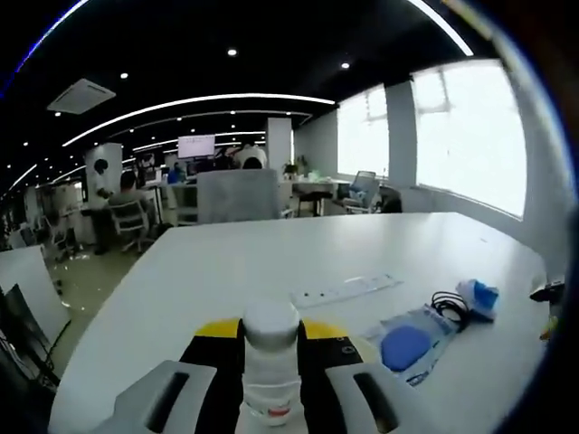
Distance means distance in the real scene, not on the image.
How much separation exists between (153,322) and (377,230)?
0.788 m

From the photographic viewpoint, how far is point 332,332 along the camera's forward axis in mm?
84

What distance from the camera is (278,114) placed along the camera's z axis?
517.1cm

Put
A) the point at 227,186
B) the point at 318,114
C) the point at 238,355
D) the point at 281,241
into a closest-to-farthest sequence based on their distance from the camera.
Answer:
1. the point at 238,355
2. the point at 281,241
3. the point at 227,186
4. the point at 318,114

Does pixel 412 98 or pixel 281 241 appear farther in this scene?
pixel 412 98

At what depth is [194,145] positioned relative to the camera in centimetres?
280.6

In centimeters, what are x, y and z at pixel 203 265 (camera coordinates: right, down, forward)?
(-22.0, 10.2, 50.3)

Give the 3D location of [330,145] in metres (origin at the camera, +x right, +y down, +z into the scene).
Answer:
(1.273, -2.161, 4.495)

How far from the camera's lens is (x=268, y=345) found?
85 mm

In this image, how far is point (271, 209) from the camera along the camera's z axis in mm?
1070

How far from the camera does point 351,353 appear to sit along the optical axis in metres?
0.064

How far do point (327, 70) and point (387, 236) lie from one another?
3.603 m

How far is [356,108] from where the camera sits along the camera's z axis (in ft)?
10.770

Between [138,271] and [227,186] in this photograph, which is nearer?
[138,271]

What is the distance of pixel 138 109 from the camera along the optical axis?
2923 millimetres

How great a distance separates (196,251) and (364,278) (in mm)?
503

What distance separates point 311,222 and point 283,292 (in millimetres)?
476
